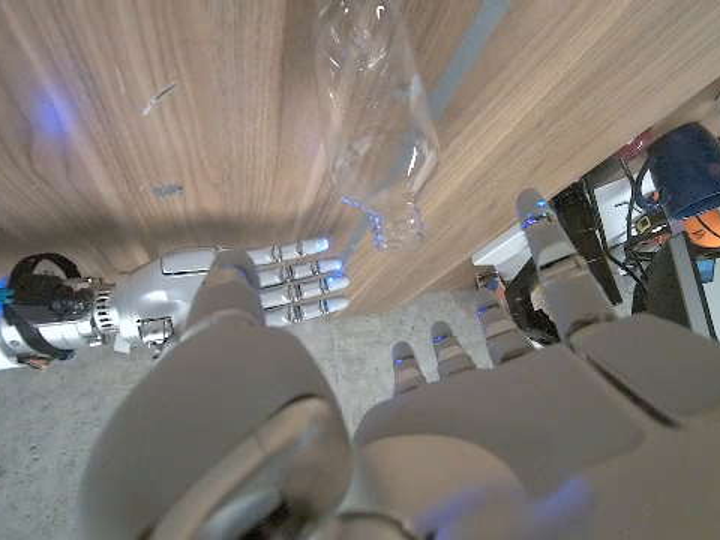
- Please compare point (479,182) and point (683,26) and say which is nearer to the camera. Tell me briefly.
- Of point (479,182) and point (683,26), the one in front from the camera's view is point (683,26).
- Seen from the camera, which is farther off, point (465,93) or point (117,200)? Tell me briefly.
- Between point (117,200) and point (465,93), the one that lies farther from the camera is point (117,200).
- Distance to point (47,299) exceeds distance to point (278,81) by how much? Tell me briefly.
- Taking point (278,81) as the reference, point (47,299) is farther away by 6.1 cm.
